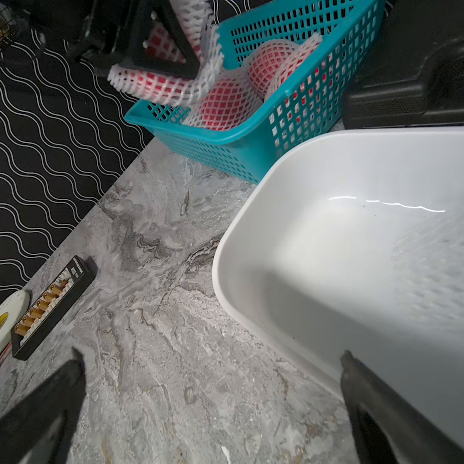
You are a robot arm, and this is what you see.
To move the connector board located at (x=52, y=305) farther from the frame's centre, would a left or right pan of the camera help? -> right
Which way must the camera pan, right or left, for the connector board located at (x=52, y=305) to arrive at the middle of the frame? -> left
